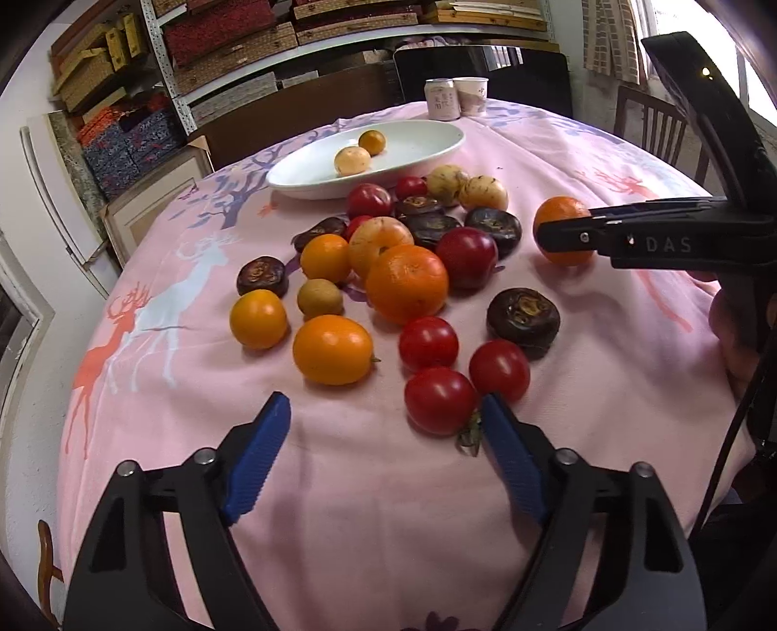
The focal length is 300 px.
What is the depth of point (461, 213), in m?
0.245
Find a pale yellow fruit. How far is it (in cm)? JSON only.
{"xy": [319, 296], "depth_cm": 17.8}
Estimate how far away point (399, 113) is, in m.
0.569
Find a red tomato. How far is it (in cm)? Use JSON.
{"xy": [441, 399], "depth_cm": 11.6}
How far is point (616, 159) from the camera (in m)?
0.283
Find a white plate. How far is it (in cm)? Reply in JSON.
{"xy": [306, 174], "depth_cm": 36.4}
